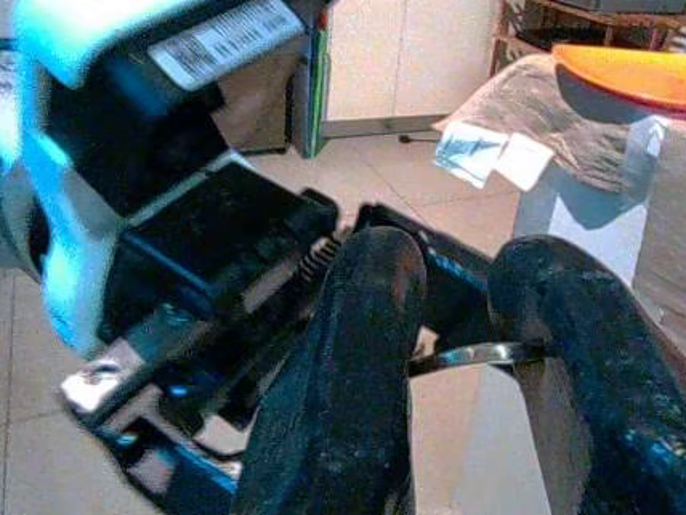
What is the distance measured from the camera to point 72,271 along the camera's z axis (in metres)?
0.142

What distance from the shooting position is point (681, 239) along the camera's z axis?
22.07 inches

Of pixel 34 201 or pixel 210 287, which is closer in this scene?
pixel 210 287

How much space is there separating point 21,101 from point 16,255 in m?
0.087

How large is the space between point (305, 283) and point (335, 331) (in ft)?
0.307

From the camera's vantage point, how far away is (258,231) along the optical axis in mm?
143

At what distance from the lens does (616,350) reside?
0.219ft

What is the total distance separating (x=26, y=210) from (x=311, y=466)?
0.454 feet

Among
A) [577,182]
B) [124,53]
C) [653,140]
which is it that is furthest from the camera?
[577,182]

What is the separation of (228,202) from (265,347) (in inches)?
1.40

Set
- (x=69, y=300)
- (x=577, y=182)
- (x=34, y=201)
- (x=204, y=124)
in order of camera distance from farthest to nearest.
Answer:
1. (x=577, y=182)
2. (x=34, y=201)
3. (x=69, y=300)
4. (x=204, y=124)

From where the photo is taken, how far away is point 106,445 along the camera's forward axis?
0.131 m

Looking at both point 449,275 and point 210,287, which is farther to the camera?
point 449,275

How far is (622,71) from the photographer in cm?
67.3

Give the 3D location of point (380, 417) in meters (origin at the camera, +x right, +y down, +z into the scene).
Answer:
(0.004, 0.015, 0.063)

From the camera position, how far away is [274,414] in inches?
2.69

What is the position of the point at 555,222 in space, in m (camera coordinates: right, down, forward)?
(0.253, -0.041, 0.746)

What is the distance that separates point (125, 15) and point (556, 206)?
0.700 metres

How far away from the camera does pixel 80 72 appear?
9.7cm

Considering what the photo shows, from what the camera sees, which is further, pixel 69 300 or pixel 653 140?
pixel 653 140

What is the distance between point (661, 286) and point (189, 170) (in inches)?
22.61

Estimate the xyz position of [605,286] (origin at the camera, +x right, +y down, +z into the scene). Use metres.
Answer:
(0.033, 0.004, 0.078)

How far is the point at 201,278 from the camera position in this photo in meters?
0.131
